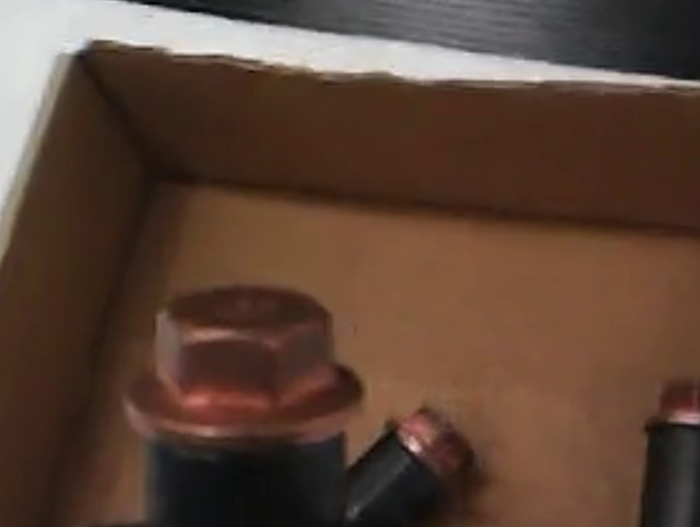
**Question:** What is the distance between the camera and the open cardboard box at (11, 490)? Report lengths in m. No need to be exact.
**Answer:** 0.25 metres or so.

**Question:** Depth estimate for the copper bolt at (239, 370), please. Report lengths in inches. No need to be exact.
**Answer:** Roughly 4 inches.

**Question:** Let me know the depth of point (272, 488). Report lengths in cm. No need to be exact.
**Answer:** 10 centimetres from the camera.

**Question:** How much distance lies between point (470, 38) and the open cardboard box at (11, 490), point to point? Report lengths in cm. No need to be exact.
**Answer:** Roughly 15 centimetres.

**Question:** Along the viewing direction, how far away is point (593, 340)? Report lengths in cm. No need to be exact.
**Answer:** About 26 centimetres.

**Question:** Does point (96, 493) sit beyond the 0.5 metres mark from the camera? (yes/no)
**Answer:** no

